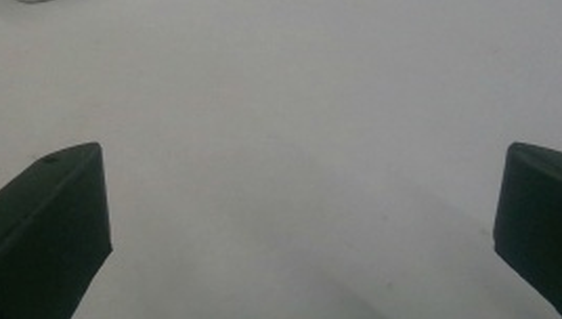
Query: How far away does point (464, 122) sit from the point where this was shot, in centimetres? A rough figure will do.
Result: 17 centimeters.
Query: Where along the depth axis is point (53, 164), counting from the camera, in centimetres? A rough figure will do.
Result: 8 centimeters.
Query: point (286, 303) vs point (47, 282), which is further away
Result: Point (286, 303).
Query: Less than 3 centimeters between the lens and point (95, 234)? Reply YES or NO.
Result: NO.
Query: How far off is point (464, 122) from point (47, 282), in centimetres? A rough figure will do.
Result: 15 centimeters.
